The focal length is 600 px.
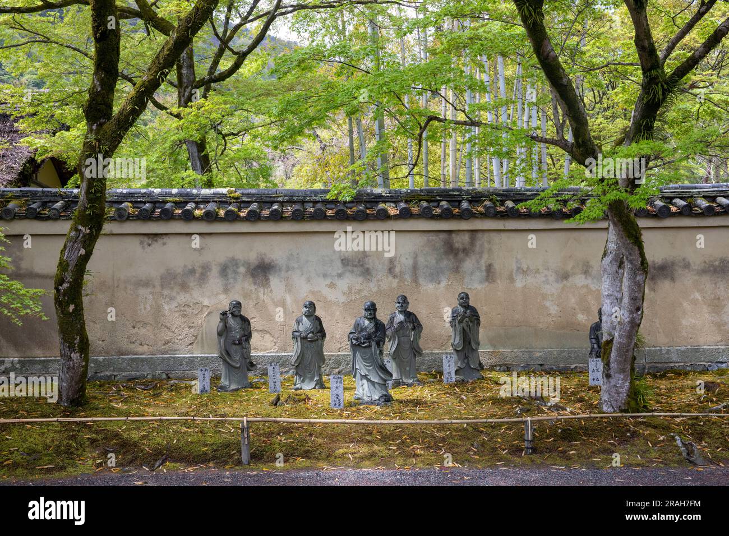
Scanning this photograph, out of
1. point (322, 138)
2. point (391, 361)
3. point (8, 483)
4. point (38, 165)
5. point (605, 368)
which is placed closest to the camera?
point (8, 483)

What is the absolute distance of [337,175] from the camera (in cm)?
2212

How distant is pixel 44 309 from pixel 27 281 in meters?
0.61

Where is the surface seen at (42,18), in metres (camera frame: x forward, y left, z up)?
(14.90, 7.99, 6.20)

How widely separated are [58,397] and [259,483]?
13.0ft

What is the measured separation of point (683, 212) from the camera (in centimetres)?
1127

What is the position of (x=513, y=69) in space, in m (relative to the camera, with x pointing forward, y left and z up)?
(19.69, -4.89, 6.51)

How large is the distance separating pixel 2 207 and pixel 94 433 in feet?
18.7

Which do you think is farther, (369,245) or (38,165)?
(38,165)

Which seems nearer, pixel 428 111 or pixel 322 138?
pixel 428 111

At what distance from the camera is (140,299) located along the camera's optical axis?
1154 centimetres

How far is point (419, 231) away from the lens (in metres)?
11.7

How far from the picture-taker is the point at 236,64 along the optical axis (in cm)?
1543

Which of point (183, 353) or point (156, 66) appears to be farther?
point (183, 353)

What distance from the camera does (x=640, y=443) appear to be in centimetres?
741

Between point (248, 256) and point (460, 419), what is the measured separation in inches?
210

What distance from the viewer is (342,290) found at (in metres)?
11.7

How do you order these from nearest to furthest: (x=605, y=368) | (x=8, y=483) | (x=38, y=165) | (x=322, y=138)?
(x=8, y=483) < (x=605, y=368) < (x=38, y=165) < (x=322, y=138)

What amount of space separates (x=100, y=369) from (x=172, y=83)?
8209mm

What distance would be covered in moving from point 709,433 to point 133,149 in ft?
48.6

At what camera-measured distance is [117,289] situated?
37.8 ft

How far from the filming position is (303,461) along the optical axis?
721 cm

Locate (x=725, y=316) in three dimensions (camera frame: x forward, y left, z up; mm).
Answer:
(11562, -6956, -935)
